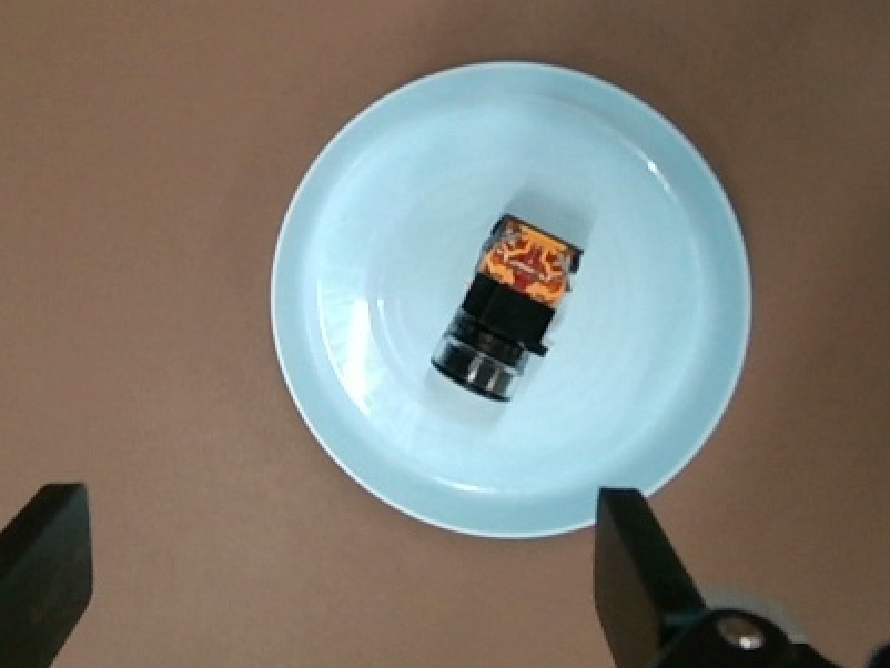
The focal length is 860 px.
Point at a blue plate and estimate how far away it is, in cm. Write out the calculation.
Pixel: (393, 211)
Edges: (297, 405), (722, 193)
Size in the image = √((722 − 297)² + (405 − 193)²) = 475 px
Physical size ≈ 18.8 cm
Distance = focal length × physical size / size in the image = 860 × 18.8 / 475 = 34.0 cm
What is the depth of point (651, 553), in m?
0.125
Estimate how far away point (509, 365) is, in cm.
32.7
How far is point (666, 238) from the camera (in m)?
0.343
